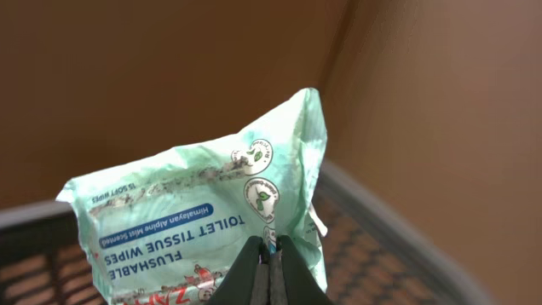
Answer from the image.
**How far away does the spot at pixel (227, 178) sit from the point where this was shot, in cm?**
~10.8cm

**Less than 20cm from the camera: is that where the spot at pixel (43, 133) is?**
No

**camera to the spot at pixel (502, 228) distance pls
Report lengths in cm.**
~46.2cm

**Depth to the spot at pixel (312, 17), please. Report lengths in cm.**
~50.4cm

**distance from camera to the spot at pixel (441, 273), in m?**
~0.298m

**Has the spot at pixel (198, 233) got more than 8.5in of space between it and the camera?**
No

